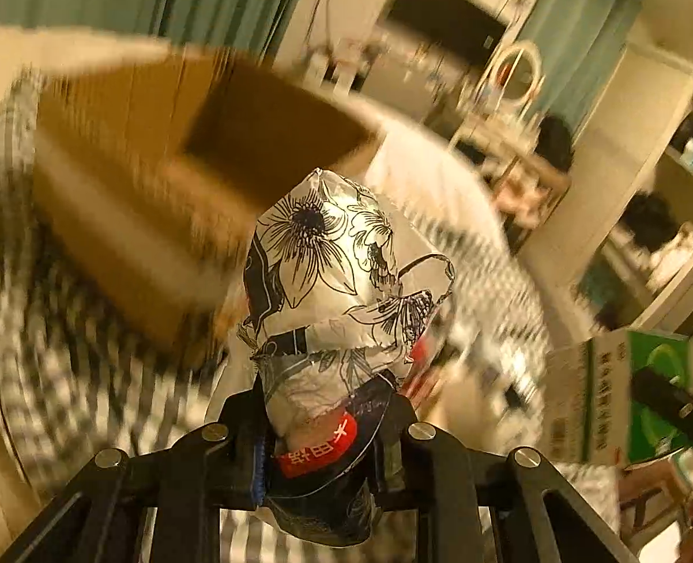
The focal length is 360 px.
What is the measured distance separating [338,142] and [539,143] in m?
2.463

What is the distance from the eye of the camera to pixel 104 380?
0.196 metres

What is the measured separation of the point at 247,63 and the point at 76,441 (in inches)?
16.76

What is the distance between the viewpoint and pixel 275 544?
0.176 metres

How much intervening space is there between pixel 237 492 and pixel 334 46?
83.86 inches

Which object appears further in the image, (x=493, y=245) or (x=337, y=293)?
(x=493, y=245)

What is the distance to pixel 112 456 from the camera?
0.197 ft

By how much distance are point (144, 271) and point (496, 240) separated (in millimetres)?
568

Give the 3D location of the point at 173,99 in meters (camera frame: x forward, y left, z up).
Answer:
(0.315, 0.184, 0.198)

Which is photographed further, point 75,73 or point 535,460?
point 75,73

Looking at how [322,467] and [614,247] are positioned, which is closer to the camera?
[322,467]

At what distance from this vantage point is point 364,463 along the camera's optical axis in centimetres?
8.2

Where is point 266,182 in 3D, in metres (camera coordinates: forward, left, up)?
(0.437, 0.102, 0.128)

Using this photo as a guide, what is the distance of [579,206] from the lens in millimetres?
2170

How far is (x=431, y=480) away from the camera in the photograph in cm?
6.3

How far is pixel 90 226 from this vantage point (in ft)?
0.620

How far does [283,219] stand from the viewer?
0.304 feet
